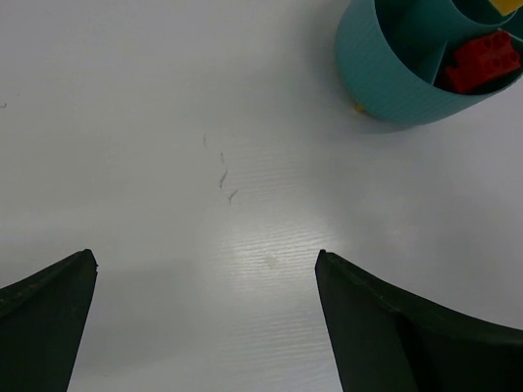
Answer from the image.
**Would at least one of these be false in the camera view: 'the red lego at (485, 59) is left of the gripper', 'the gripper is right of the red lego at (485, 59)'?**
yes

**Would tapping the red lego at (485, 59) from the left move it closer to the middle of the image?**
no

